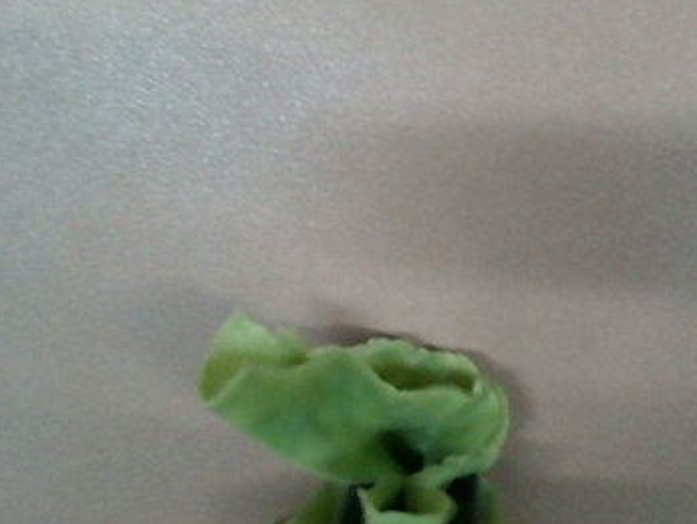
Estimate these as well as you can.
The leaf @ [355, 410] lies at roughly fourteen centimetres from the camera.
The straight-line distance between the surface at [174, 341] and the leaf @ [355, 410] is five centimetres.
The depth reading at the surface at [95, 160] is sixteen centimetres.
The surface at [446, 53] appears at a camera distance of fifteen centimetres.
